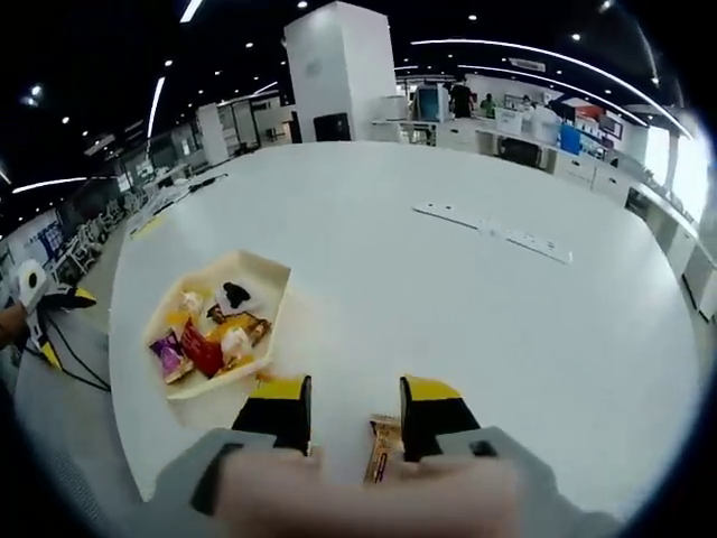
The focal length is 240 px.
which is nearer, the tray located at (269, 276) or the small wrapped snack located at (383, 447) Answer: the small wrapped snack
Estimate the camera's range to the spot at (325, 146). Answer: 109.2 cm
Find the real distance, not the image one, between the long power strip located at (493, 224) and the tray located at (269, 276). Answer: 35.4 cm
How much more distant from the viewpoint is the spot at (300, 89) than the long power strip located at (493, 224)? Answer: 208.3 cm
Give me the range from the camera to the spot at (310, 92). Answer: 238.8 cm
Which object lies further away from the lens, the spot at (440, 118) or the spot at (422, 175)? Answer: the spot at (440, 118)
